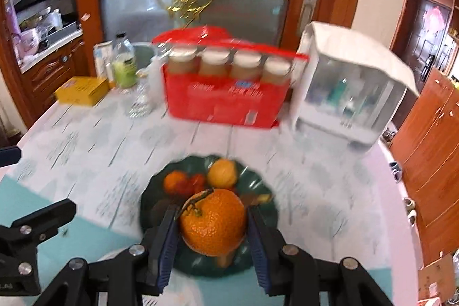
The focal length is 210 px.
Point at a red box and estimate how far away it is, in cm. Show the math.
Location: (212, 99)
Opposite edges: (165, 91), (281, 106)
Apparent size = √((281 − 165)² + (106 − 91)²) = 117 px
True size ≈ 27.9 cm
Depth = focal length × true size ÷ apparent size = 210 × 27.9 ÷ 117 = 50.1 cm
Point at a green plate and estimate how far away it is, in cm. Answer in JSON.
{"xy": [248, 179], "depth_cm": 39.9}
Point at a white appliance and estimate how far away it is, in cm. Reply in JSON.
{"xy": [350, 88], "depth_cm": 37.9}
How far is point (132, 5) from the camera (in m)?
0.506
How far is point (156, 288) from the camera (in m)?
0.064
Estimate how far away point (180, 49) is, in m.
0.390
